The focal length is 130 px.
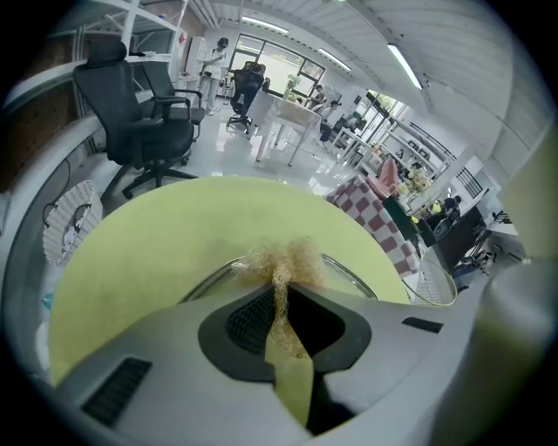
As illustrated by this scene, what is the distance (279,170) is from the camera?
1.70 meters

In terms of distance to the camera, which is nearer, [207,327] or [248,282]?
[207,327]

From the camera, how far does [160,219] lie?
0.12 m

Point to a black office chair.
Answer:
(144,125)

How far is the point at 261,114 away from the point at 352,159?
336.2 centimetres

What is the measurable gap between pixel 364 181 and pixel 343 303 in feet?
2.78

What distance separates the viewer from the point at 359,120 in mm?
3737

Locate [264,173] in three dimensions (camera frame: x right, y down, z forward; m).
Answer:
(-0.177, -0.550, 1.529)

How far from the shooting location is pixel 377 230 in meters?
0.63

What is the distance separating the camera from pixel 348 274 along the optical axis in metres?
0.17

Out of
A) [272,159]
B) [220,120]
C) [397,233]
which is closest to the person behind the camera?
[397,233]

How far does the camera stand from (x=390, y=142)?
312.5 cm

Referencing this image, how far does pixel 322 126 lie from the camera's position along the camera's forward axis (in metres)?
3.02

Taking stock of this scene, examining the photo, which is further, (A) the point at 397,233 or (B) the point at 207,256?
(A) the point at 397,233

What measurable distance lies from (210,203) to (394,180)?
153.9 centimetres

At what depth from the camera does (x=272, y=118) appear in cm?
117.6

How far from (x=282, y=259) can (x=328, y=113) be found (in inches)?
167.22

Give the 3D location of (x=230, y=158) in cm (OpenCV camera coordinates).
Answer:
(-59.6, -74.3, 147.8)
